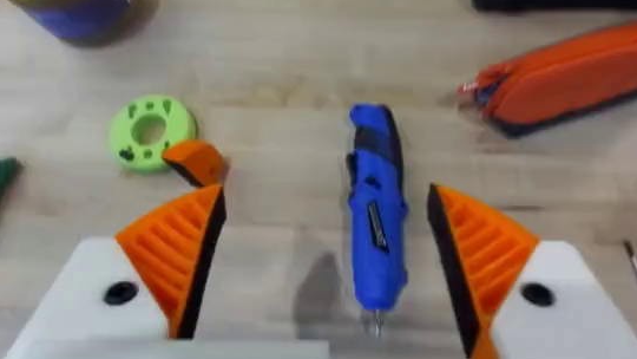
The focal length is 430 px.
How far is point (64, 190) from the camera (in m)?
0.459
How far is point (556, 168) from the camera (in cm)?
43.8
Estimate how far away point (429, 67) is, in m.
0.486
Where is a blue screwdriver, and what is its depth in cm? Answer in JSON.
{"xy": [376, 216], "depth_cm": 38.7}
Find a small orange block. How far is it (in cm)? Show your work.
Position in the image: (196, 162)
Endpoints: (184, 177), (212, 145)
Apparent size = √((212 − 184)² + (177 − 145)²) = 43 px
Physical size ≈ 4.1 cm
Depth = focal length × physical size / apparent size = 430 × 4.1 / 43 = 41.0 cm
